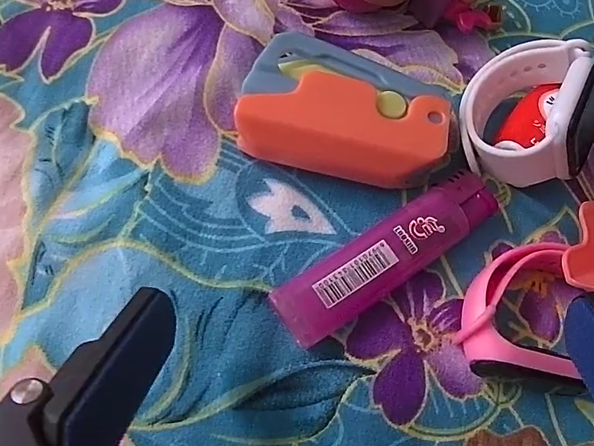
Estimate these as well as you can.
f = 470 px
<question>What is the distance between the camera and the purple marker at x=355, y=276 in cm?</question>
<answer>13.4 centimeters</answer>
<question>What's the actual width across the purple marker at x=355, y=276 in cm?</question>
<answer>1.9 centimeters</answer>
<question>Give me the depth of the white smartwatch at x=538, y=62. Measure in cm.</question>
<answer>17.2 centimeters</answer>
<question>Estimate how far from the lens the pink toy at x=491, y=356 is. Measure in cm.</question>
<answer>12.2 centimeters</answer>
